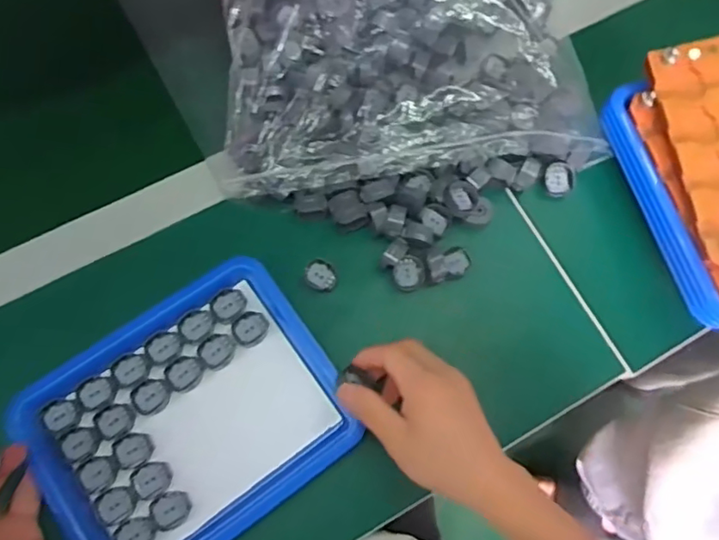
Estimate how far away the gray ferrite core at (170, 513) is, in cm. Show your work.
Edge pixels: (153, 521), (189, 498)
Actual size ≈ 3.2 cm
Size in pixels = sqrt((189 - 153)^2 + (521 - 498)^2) = 43 px
Focal length ≈ 590 px
Distance = focal length * actual size / size in pixels = 590 * 3.2 / 43 = 43.9 cm
